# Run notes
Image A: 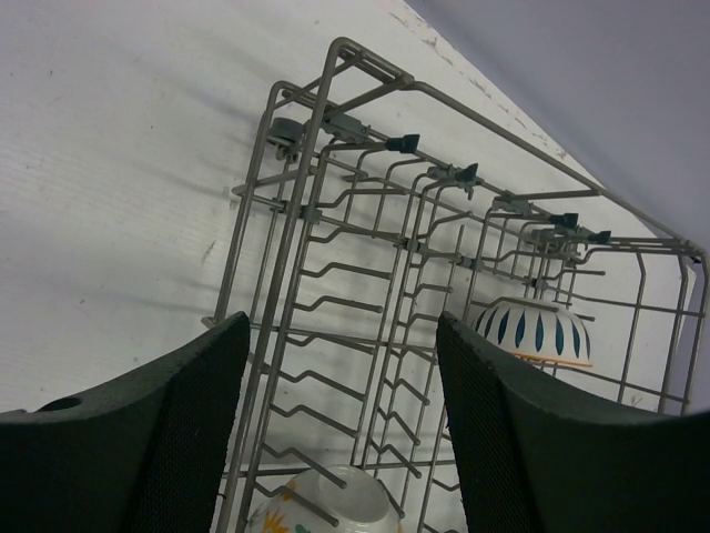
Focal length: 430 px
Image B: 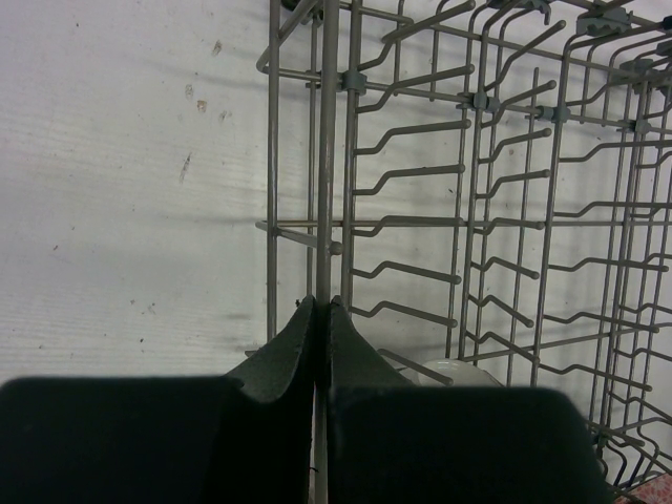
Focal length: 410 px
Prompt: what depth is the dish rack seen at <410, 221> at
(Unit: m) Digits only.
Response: 0.323

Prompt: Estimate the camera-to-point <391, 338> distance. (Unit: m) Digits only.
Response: 0.332

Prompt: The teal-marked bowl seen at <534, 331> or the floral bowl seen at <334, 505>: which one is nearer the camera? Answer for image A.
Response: floral bowl

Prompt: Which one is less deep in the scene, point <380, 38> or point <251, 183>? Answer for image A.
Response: point <251, 183>

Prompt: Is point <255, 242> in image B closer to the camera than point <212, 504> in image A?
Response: No

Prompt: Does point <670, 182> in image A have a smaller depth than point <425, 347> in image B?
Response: No

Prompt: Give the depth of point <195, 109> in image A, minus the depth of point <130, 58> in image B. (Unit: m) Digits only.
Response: 0.092

